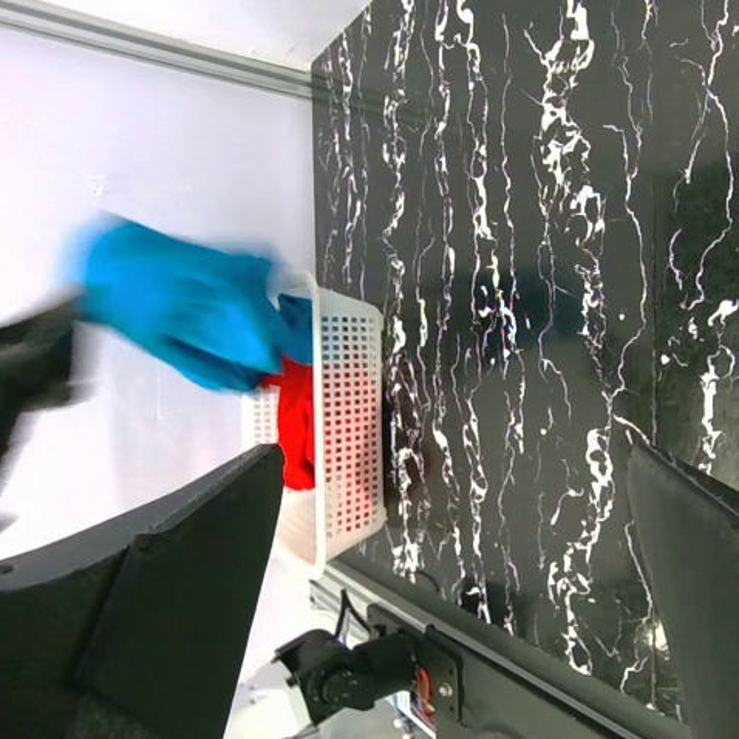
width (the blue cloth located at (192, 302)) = 11.4 centimetres.
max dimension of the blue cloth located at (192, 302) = 22.5 centimetres.
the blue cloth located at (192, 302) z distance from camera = 54.3 centimetres.
